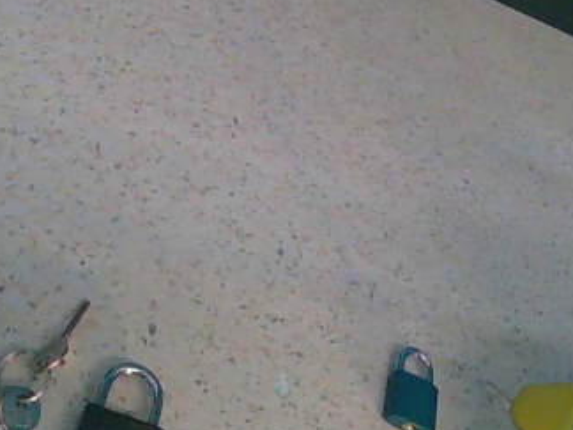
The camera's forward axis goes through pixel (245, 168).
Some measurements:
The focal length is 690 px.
Q: From the spot where the gripper fingertips meet, where is the key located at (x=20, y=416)? I want three numbers in inches, along the camera axes x right, y down, z forward.
A: (-3.2, 2.2, 6.0)
